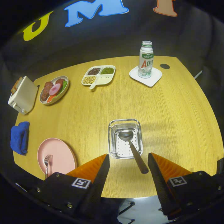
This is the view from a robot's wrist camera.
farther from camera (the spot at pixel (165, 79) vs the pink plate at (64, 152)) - the spot at pixel (165, 79)
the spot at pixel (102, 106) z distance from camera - 37.6cm
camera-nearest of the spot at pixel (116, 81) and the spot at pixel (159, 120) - the spot at pixel (159, 120)
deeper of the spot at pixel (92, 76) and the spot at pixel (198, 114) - the spot at pixel (92, 76)
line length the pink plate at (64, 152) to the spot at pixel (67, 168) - 6.6cm
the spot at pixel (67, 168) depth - 27.0cm
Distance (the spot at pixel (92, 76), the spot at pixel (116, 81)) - 13.1cm
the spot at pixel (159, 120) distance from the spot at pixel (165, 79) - 25.2cm
